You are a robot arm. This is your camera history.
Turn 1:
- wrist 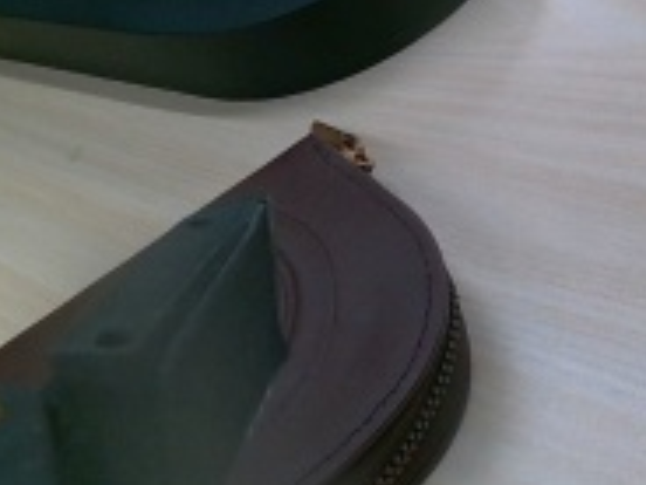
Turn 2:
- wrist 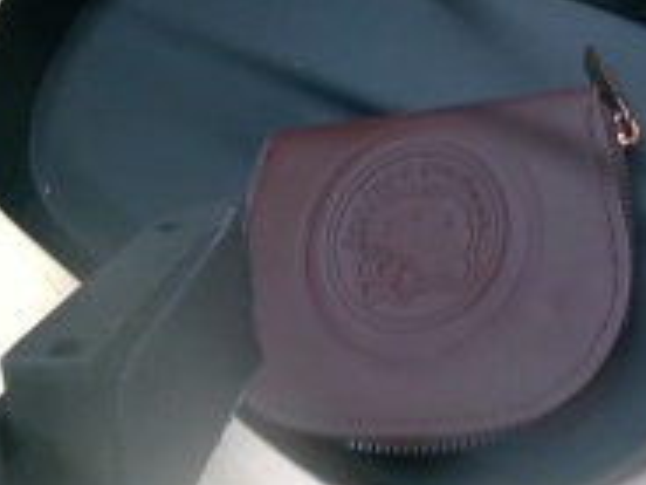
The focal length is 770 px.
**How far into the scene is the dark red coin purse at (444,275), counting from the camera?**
179 millimeters

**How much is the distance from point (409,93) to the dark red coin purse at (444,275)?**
80 millimeters

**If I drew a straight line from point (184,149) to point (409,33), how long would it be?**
90 millimeters

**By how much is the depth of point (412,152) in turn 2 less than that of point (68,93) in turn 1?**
115 millimeters

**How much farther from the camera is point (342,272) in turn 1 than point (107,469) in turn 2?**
93 millimeters

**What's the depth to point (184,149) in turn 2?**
280 millimeters

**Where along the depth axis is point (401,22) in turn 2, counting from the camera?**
249 millimeters

